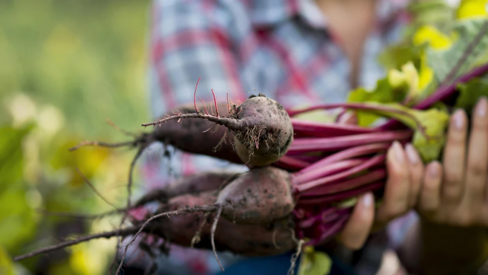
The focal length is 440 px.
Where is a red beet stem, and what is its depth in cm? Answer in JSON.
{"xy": [345, 141], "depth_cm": 44.9}
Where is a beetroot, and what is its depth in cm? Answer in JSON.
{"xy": [251, 129], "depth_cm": 33.2}
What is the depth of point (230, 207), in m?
0.37
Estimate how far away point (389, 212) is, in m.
0.47
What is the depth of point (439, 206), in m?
0.50
